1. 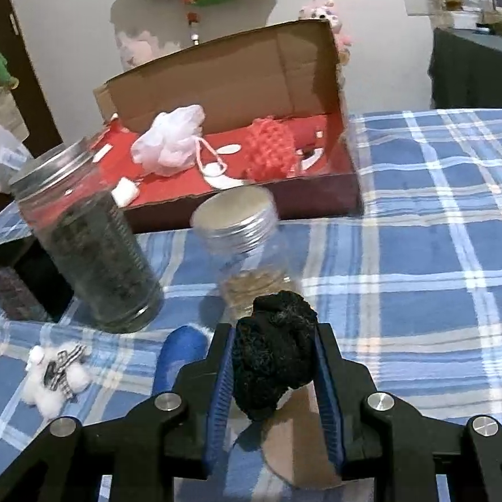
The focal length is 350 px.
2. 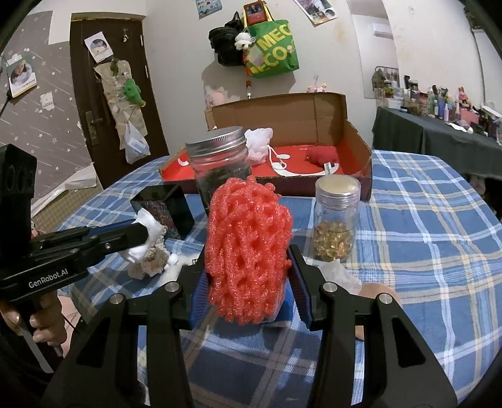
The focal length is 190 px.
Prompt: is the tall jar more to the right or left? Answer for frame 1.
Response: left

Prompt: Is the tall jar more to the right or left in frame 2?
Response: right

